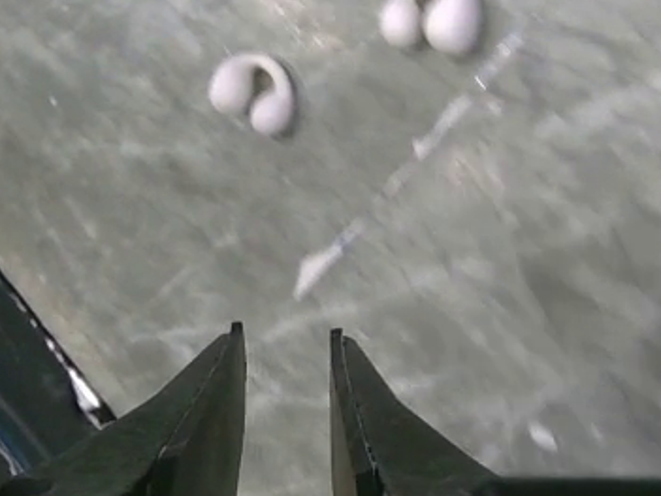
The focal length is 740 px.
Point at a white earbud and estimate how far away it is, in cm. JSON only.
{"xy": [437, 4], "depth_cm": 20.0}
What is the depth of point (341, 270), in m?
0.24
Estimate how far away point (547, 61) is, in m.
0.20
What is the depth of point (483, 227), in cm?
21.6
